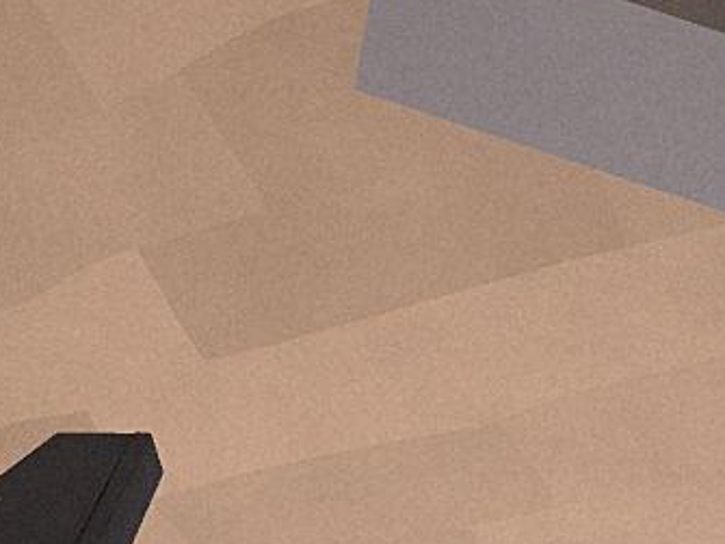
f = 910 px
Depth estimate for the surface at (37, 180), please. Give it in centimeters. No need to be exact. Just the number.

28

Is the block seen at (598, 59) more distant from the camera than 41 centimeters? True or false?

False

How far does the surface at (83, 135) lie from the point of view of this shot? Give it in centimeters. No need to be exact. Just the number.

26

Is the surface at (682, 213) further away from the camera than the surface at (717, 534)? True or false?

False

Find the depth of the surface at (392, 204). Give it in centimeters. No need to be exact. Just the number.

24

